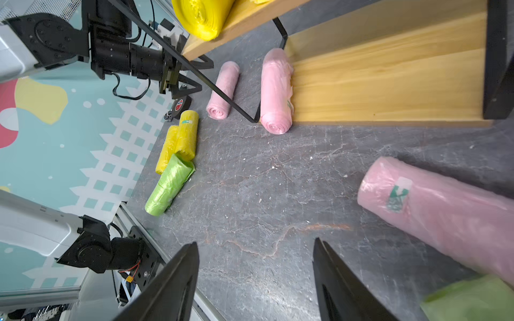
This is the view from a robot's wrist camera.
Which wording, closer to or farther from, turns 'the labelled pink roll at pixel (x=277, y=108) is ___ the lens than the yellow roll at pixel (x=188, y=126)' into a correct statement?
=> Closer to.
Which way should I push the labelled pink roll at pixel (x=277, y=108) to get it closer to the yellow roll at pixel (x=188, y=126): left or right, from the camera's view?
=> Left.
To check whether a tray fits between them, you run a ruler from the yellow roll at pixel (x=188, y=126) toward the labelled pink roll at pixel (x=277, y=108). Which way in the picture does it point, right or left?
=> Right.
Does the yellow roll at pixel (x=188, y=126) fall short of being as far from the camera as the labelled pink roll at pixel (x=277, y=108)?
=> No.
